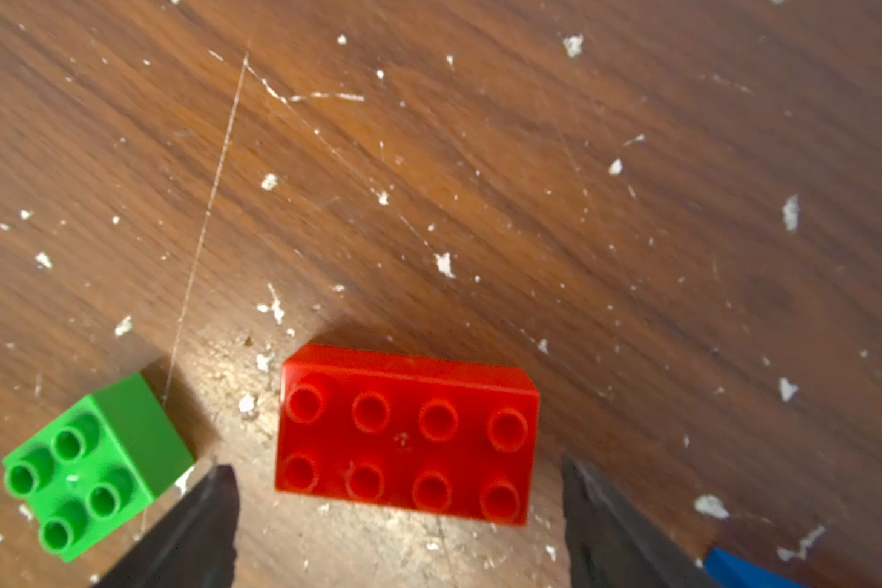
(1) Sweeping the red eight-stud brick @ column 406, row 436 farther from the green four-stud brick @ column 98, row 469: fingers go on which side of the red eight-stud brick @ column 406, row 436, left or right, in the camera view?
Solution: left
(2) In a mirrored copy of this image, which would be further right, the blue brick @ column 769, row 587 or the green four-stud brick @ column 98, row 469?
Solution: the green four-stud brick
(3) From the camera's view, which way should the blue brick @ column 769, row 587 not be slid if it is meant to get closer to the red eight-stud brick @ column 406, row 436 sideways: right or left?
Solution: right
(4) A horizontal line sweeps down the photo from the top edge. Which of the blue brick @ column 769, row 587 or the green four-stud brick @ column 98, row 469 does it touch first?
Solution: the green four-stud brick
(5) If rows were numbered upward starting from the bottom edge, which of the blue brick @ column 769, row 587 or the red eight-stud brick @ column 406, row 436 would be in a higher-numbered row?
Solution: the red eight-stud brick
